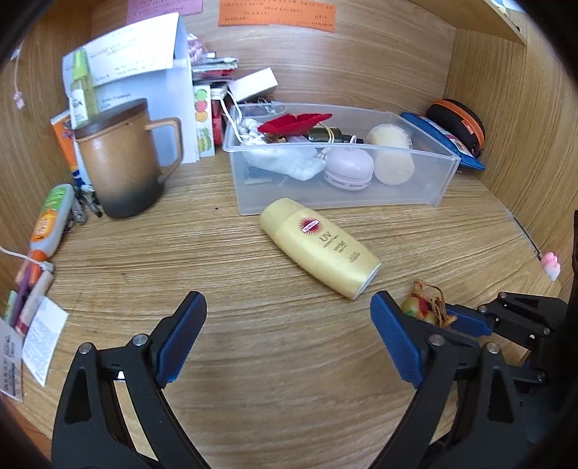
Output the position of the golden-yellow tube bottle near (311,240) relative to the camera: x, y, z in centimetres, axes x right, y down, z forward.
(1.7, 0.4, 16.2)
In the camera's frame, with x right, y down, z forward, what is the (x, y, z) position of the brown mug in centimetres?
(-15.9, -5.6, 17.1)
